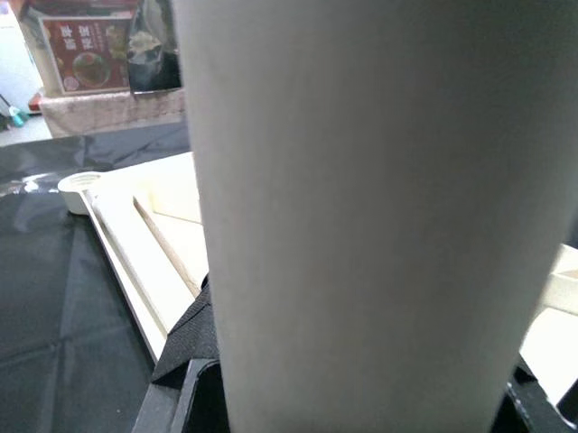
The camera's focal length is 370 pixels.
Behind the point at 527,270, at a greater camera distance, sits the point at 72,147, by 623 mm.
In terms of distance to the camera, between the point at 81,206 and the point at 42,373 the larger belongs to the point at 81,206.
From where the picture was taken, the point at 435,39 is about 36 mm away.
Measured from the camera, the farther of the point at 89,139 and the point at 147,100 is the point at 147,100.
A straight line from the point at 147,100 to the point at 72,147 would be 445 mm long.
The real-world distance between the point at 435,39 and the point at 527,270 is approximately 32 mm.
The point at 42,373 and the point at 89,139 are 548 mm apart.
